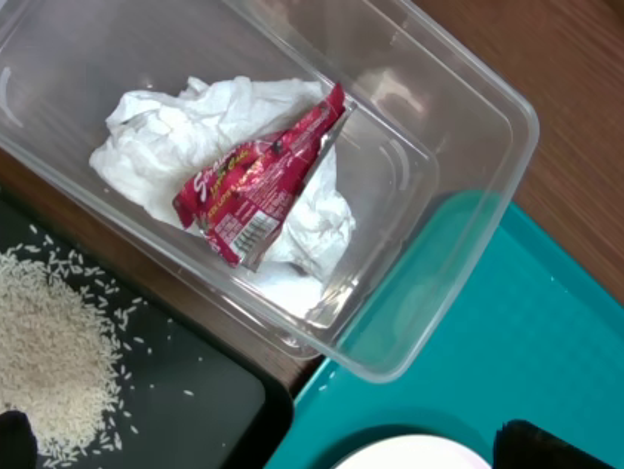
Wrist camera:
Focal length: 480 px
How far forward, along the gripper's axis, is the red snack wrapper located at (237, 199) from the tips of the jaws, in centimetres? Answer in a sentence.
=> To be level with the red snack wrapper located at (237, 199), the gripper must still advance 21.6 centimetres.
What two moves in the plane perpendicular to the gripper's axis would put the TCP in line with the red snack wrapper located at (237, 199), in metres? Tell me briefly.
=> Move the gripper 0.018 metres left and 0.021 metres down.
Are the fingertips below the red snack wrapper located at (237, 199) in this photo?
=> Yes.
